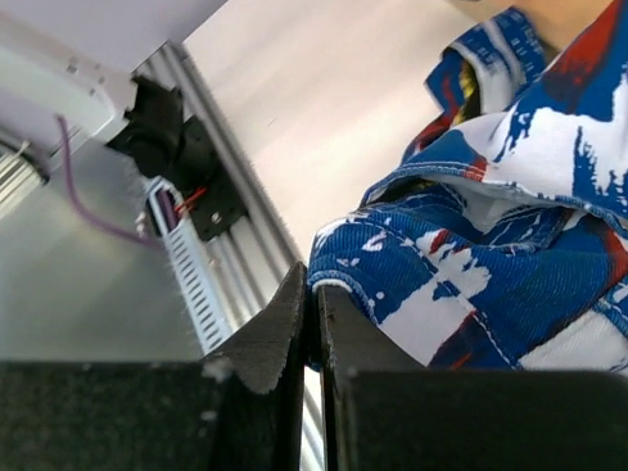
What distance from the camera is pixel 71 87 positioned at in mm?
468

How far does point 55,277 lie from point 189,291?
265 mm

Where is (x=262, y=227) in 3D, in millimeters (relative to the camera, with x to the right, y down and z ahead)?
(-58, -9, 569)

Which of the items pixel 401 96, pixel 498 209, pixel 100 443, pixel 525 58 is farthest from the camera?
pixel 401 96

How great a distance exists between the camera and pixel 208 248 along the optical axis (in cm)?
59.8

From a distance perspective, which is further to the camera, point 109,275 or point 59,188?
point 59,188

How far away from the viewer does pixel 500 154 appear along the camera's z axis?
0.563 feet

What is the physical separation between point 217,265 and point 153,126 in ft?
0.56

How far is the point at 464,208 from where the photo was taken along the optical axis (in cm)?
17.2

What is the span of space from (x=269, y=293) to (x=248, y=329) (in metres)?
0.44

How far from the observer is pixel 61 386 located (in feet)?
0.11

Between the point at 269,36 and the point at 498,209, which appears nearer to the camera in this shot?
the point at 498,209

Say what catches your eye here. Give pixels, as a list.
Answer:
- trousers [513, 245]

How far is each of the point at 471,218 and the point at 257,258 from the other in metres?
0.40

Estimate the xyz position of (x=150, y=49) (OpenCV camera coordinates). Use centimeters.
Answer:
(-27.2, -31.0, 82.2)

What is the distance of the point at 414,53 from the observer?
0.55m

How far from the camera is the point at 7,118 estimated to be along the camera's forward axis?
0.80m

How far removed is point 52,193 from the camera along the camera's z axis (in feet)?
2.69
